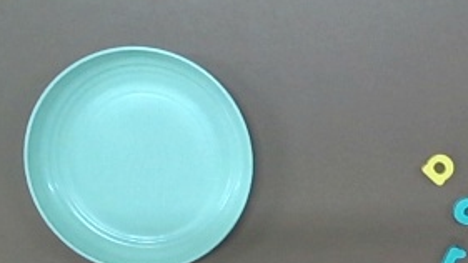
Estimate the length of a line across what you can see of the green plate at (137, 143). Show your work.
Physical size ≈ 19.6 cm
Edges: (25, 159), (252, 159)
Apparent size = 252 − 25 = 227 px
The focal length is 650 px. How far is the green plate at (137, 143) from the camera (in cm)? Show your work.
Depth = focal length × physical size / apparent size = 650 × 19.6 / 227 = 56.1 cm
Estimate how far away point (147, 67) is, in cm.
55.7
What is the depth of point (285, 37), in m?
0.564
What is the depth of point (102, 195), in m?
0.582
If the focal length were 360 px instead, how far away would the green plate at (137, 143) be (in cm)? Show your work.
Depth = focal length × physical size / apparent size = 360 × 19.6 / 227 = 31.1 cm
